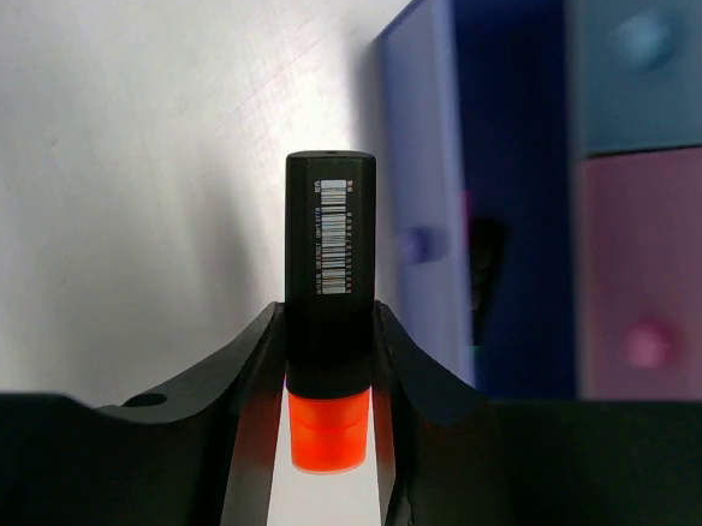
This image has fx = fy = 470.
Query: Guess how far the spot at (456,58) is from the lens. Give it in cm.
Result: About 26.6 cm
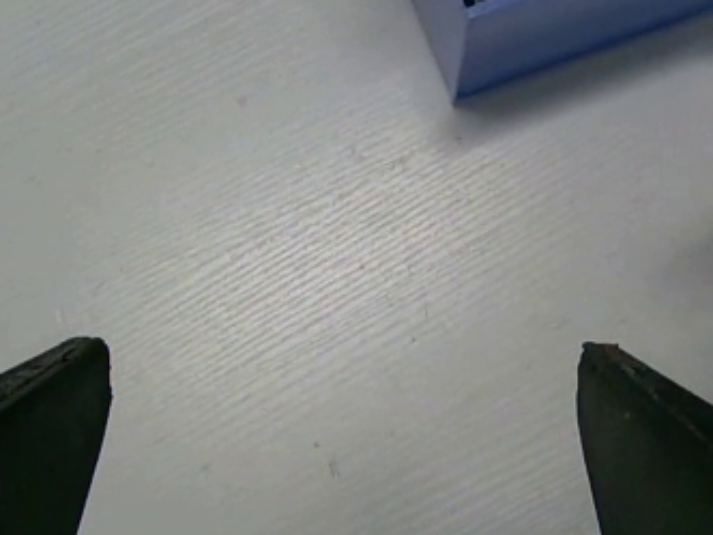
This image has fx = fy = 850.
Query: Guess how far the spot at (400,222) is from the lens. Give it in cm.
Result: About 33.4 cm
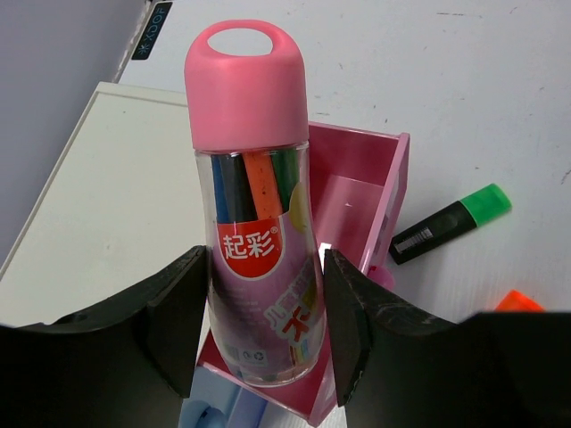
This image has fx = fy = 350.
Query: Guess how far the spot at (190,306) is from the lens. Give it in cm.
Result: About 9.8 cm
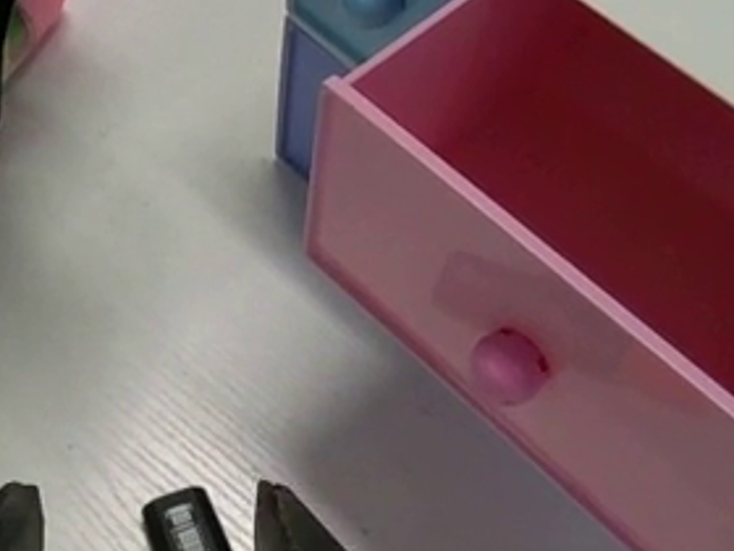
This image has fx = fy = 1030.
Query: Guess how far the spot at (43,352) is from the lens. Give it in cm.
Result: About 37.9 cm
